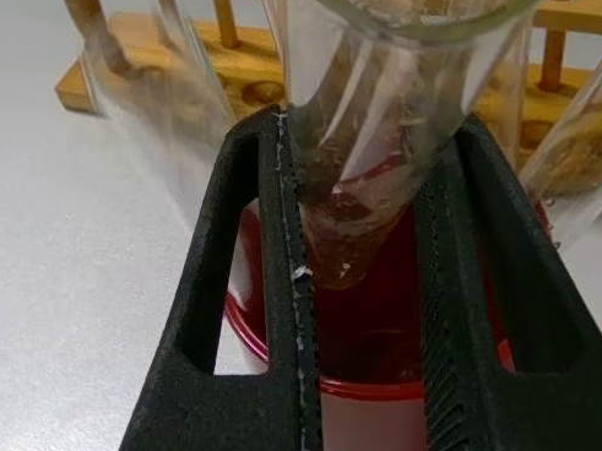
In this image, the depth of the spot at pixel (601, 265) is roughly 29.0 cm.
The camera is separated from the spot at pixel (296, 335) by 11.9 cm.
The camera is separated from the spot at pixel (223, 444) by 10.3 cm.
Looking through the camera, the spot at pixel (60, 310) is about 30.6 cm away.
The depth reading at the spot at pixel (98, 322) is 30.0 cm.
